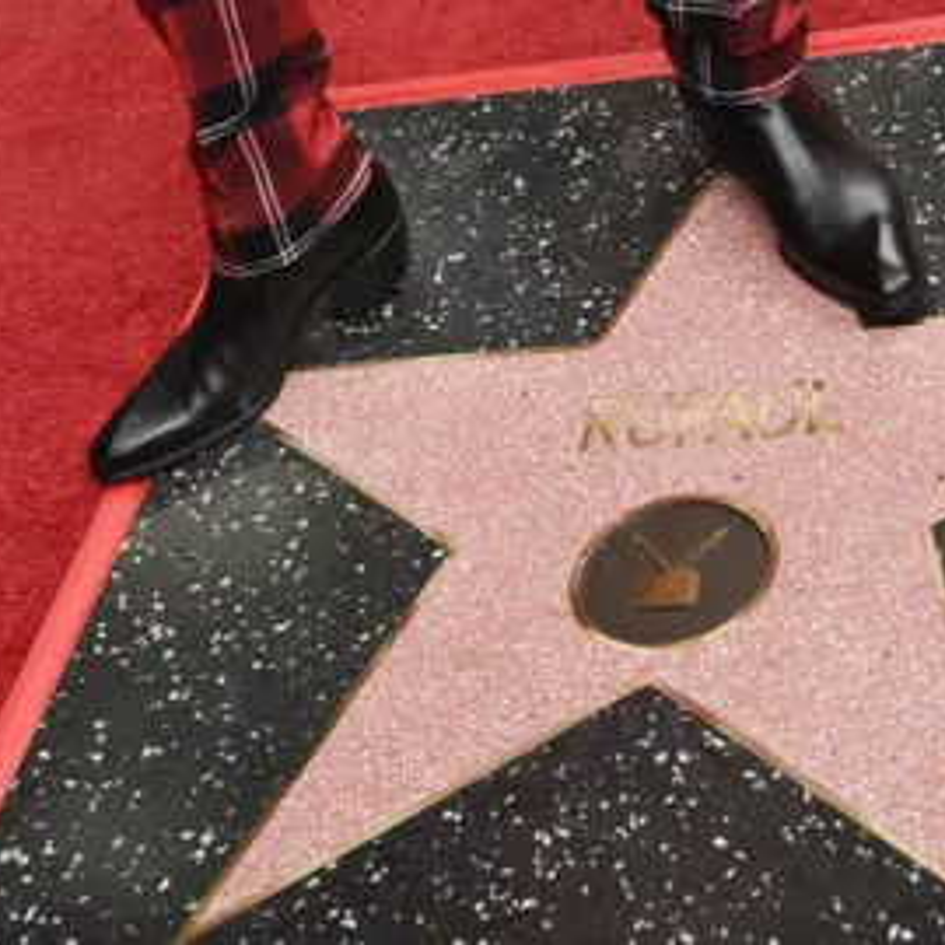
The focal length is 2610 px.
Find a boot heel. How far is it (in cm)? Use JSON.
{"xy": [372, 278], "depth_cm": 202.0}
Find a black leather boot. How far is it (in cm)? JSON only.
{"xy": [253, 341], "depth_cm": 197.0}
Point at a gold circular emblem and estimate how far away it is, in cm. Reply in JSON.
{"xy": [673, 572], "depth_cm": 180.3}
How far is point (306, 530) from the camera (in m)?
1.902
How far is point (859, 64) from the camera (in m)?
2.121
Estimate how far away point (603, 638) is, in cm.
178.3
